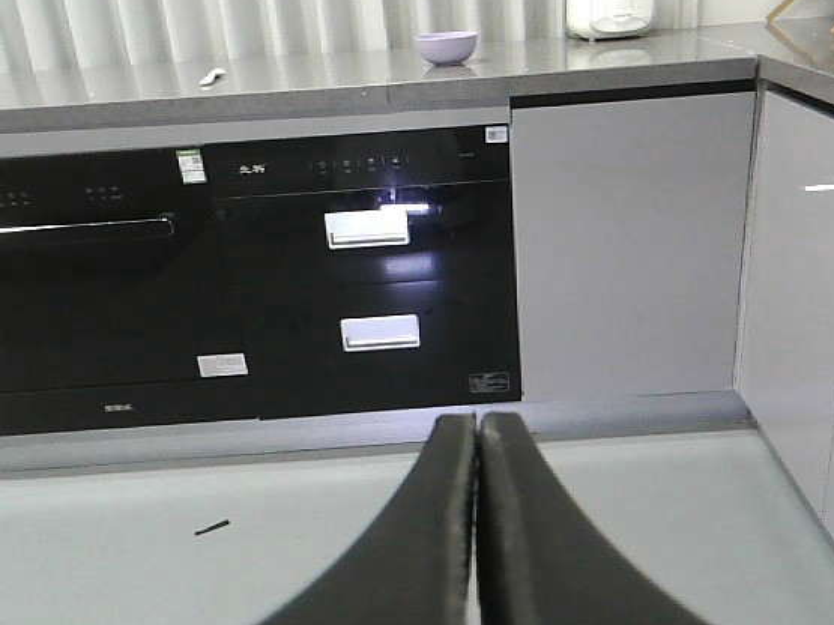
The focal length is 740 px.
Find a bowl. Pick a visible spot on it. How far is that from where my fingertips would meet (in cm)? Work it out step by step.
Where the fingertips would meet: pixel (480, 466), depth ≈ 12.0 cm
Bowl: pixel (442, 48), depth ≈ 148.5 cm
Ahead = object depth - fingertip depth = 148.5 - 12.0 = 136.5 cm
Right of the fingertips ≈ -7.4 cm
Down from the fingertips ≈ -49.2 cm
Distance = √(ahead² + right² + down²) = √(136.5² + (-7.4)² + (-49.2)²) = 145.3 cm
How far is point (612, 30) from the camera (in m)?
1.725
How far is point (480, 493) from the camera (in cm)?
9.7
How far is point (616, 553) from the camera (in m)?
0.079
